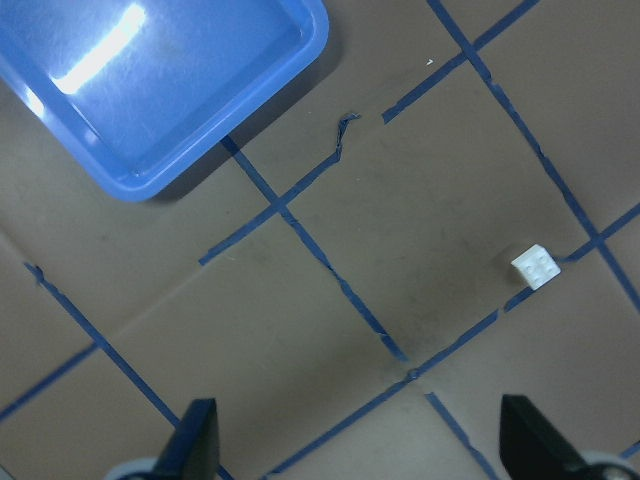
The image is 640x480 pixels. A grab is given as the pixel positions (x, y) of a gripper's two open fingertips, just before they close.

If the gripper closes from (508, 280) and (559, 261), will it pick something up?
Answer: Yes

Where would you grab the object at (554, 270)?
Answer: [[510, 281], [552, 248]]

